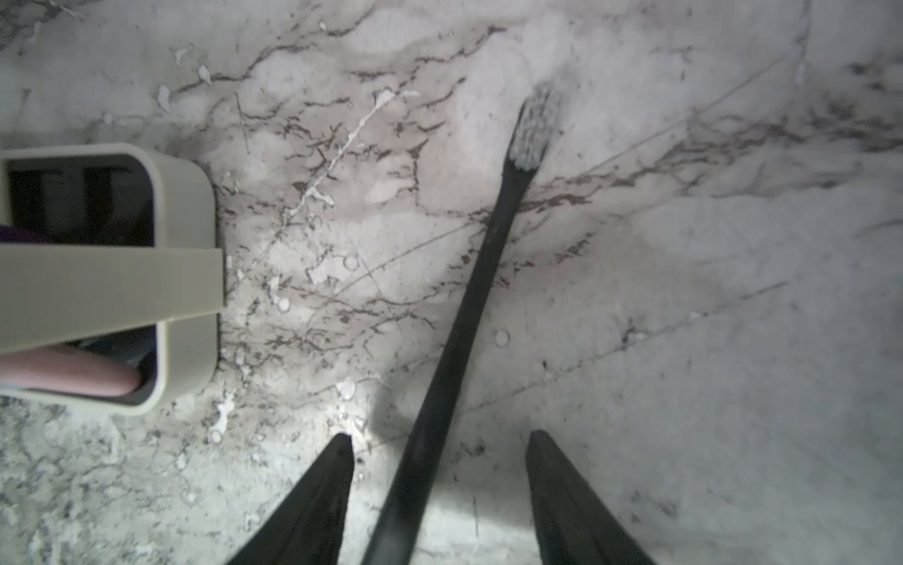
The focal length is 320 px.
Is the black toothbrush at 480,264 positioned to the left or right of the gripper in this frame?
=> right
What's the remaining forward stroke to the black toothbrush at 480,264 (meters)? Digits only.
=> 0.023
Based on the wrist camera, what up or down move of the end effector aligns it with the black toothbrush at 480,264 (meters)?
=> 0.048 up
